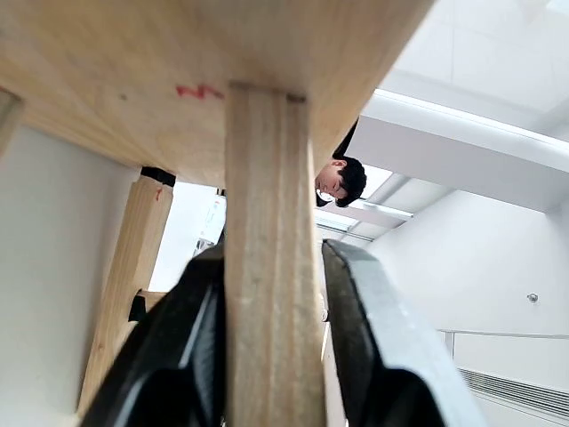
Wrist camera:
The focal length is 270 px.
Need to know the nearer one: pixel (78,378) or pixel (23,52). Looks like pixel (23,52).
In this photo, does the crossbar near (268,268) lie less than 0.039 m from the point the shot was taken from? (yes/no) No.
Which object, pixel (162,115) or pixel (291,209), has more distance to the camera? The more distant is pixel (162,115).
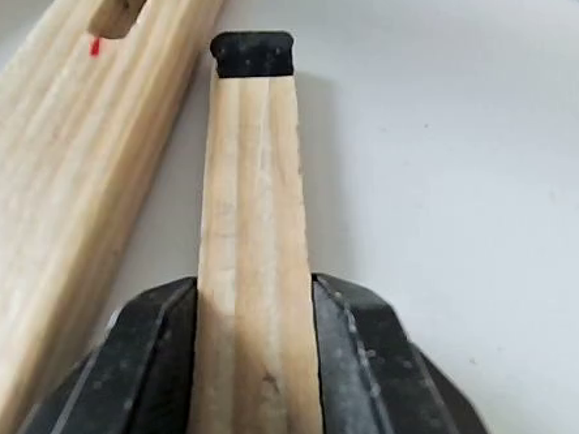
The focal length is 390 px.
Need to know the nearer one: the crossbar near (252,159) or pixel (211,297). Looks like pixel (211,297).
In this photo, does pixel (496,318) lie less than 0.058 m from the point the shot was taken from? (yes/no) No.
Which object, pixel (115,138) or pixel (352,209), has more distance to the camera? The more distant is pixel (352,209).
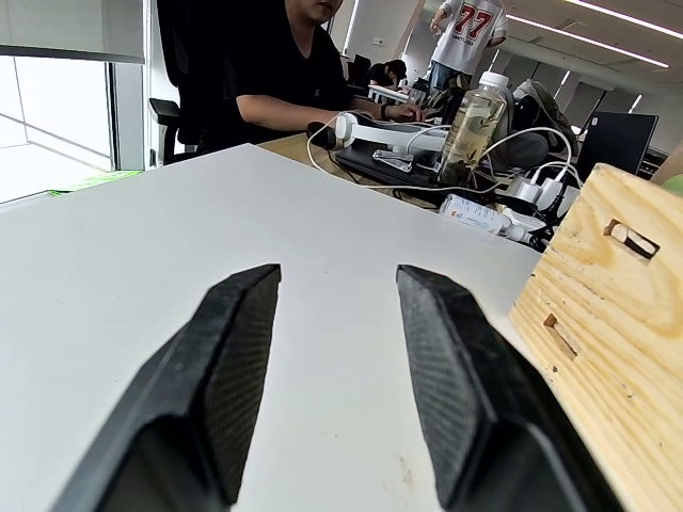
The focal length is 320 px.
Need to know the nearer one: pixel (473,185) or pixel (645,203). Looks like pixel (645,203).
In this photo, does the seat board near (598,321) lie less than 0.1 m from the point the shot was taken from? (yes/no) No.
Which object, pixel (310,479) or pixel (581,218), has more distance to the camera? The more distant is pixel (581,218).
